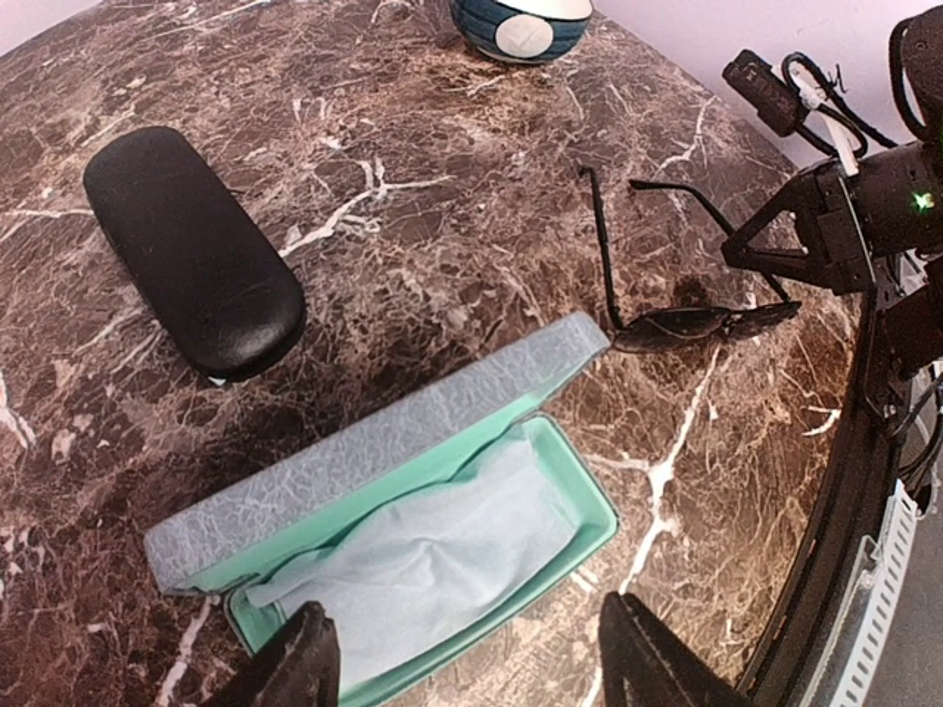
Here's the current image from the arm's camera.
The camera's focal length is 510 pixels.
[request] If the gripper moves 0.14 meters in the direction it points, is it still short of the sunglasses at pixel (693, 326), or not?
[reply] yes
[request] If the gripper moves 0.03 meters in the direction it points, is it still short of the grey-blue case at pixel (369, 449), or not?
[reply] yes
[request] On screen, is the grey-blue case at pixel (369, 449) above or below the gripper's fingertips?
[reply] above
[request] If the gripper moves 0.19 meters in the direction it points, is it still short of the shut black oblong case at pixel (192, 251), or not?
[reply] no
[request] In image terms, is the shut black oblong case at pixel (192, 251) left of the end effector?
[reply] yes
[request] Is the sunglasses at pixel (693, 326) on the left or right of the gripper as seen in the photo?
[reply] right
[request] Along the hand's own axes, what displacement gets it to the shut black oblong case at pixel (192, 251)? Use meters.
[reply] left: 0.119 meters, up: 0.049 meters and forward: 0.135 meters
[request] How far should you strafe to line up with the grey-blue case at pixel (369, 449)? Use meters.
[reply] left: 0.026 meters
